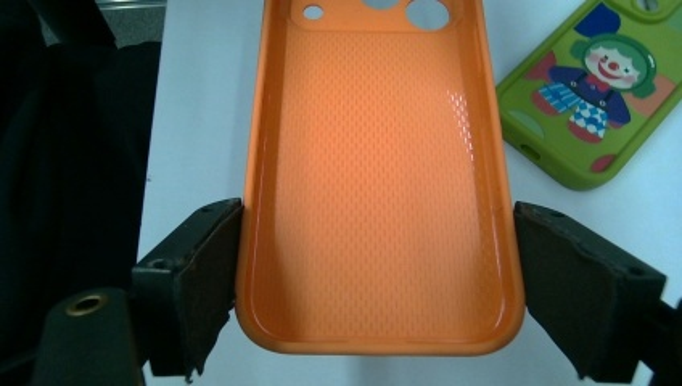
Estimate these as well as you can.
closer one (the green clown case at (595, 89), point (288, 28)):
point (288, 28)
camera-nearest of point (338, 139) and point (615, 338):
point (615, 338)
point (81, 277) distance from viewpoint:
23.3cm
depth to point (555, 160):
17.6cm
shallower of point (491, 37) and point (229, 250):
point (229, 250)
